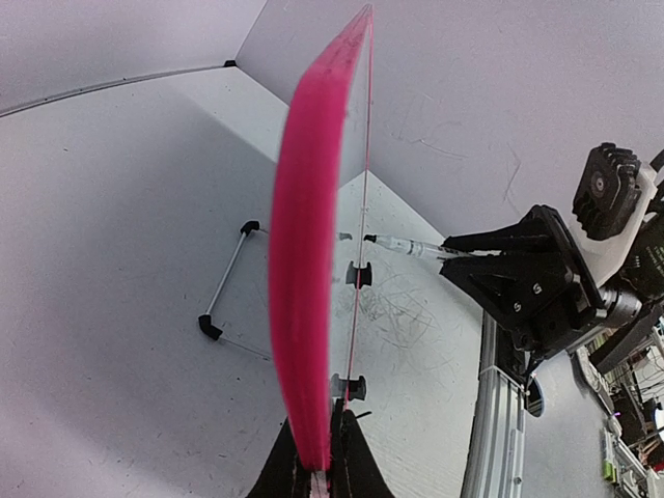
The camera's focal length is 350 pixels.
farther from camera (the spot at (544,286) vs the spot at (480,230)) = spot at (480,230)
camera depth of the spot at (171,37) (centimetres) = 50.9
the spot at (197,57) camera depth (centimetres) = 61.4
greater camera distance (the spot at (218,363), the spot at (438,347)) = spot at (438,347)
distance between the spot at (32,378) and the spot at (544,286) (centimetres) = 35.7
the spot at (32,378) depth (centimetres) = 18.3
